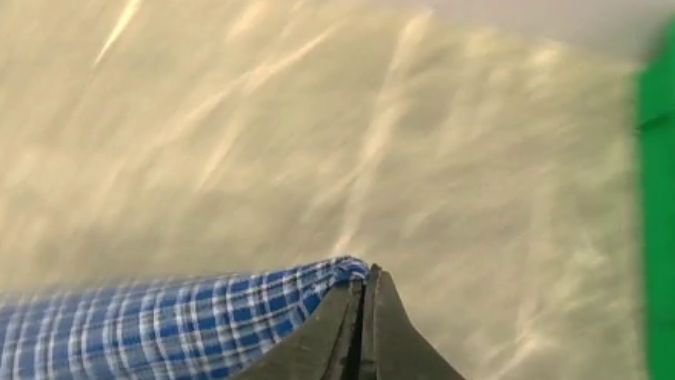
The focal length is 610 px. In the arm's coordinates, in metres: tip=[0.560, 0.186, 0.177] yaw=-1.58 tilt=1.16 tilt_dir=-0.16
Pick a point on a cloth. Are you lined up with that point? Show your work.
Cloth: pixel (116, 330)
Going straight down, the gripper lands at: (276, 327)
Gap right in the picture ≈ -0.072 m
Gap up in the picture ≈ -0.004 m
Picture right, in the arm's axes = (cos(yaw), sin(yaw)) = (cos(-1.58), sin(-1.58)) = (-0.009, -1.000)
Picture up, in the arm's axes = (-sin(yaw), cos(yaw)) = (1.000, -0.009)
Move = gap right × picture right + gap up × picture up = -0.072 × (-0.009, -1.000) + (-0.004) × (1.000, -0.009) = (-0.003, 0.072) m
Target = tip + move = (0.560, 0.186) + (-0.003, 0.072) = (0.557, 0.258) m
Length of the move = √((-0.003)² + 0.072²) = 0.072 m
Lined up (within 0.02 m)? 0.072 ≥ 0.02, so no
